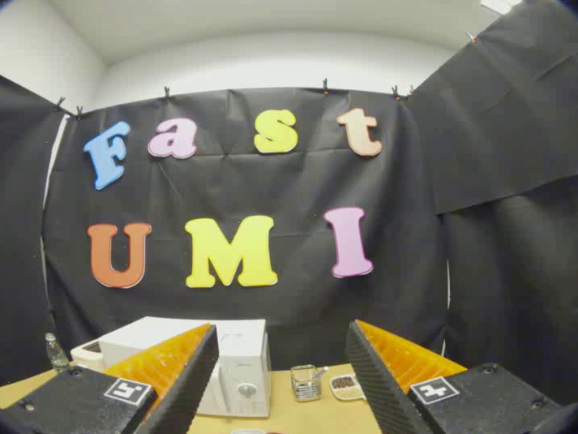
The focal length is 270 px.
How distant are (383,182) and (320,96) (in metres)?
0.617

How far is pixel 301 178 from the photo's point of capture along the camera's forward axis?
1088mm

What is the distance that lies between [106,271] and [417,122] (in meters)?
1.656

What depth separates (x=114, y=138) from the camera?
41.83 inches

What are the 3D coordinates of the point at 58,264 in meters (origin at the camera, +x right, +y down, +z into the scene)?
(-1.069, 0.242, 0.843)

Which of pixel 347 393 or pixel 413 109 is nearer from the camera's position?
pixel 347 393

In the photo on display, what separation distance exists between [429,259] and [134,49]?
122.18 inches

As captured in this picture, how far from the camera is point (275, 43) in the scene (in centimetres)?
177.1

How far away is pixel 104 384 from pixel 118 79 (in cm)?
263.3

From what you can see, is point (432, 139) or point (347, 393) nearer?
point (347, 393)

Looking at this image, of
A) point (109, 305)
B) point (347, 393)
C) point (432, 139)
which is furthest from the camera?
point (432, 139)

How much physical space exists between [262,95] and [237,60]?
907 millimetres

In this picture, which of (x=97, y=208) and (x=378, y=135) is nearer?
(x=97, y=208)

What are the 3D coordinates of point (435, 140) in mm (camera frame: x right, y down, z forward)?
(680, -400, 1021)

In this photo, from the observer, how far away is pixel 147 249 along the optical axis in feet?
3.096

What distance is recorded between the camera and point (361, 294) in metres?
0.957

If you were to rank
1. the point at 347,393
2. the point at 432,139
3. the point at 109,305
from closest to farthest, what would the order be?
1. the point at 347,393
2. the point at 109,305
3. the point at 432,139

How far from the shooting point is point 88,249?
2.947ft

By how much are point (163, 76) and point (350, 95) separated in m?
1.523

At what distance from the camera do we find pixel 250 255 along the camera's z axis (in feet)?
3.248

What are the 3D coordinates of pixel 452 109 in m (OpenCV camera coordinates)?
(0.729, -0.537, 0.895)

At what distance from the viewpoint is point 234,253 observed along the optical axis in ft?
3.245

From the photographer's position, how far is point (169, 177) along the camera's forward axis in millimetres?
1055
